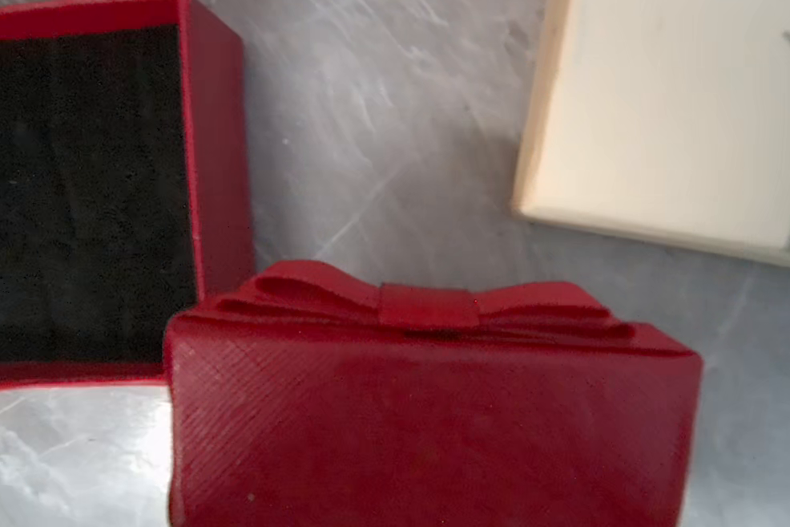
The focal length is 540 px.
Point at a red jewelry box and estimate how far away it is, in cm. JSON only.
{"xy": [433, 448], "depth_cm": 8.4}
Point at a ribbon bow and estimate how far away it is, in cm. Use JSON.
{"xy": [300, 291], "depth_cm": 9.0}
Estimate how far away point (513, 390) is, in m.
0.083
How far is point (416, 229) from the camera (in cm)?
14.7
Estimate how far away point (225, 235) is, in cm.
13.3
